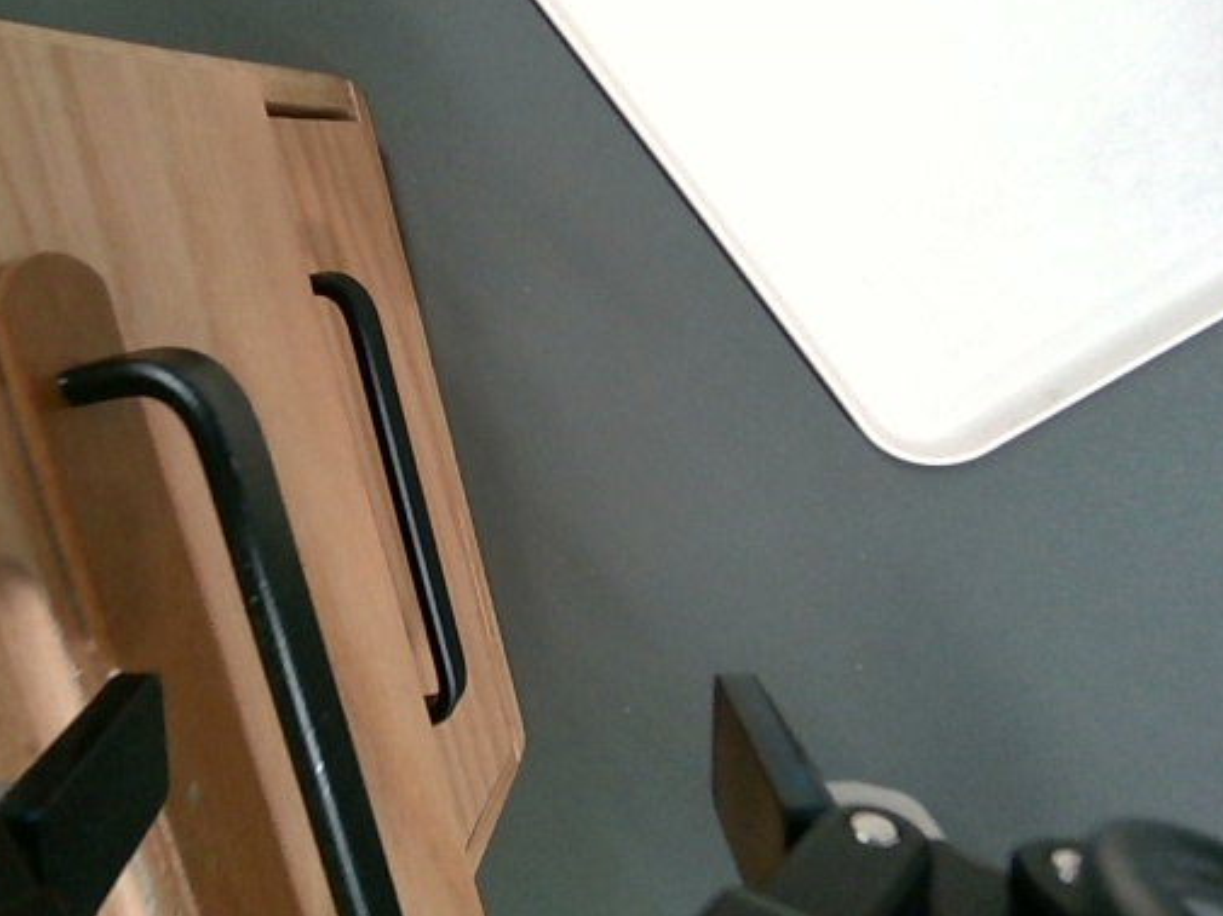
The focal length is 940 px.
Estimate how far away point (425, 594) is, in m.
0.333
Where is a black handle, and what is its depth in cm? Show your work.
Location: (354, 301)
Opposite edges: (338, 273), (456, 703)
Apparent size = √((456 - 338)² + (703 - 273)²) = 446 px
True size ≈ 16.0 cm
Distance = focal length · true size / apparent size = 940 · 16.0 / 446 = 33.7 cm
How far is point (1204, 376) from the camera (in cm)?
36.0
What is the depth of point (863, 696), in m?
0.432
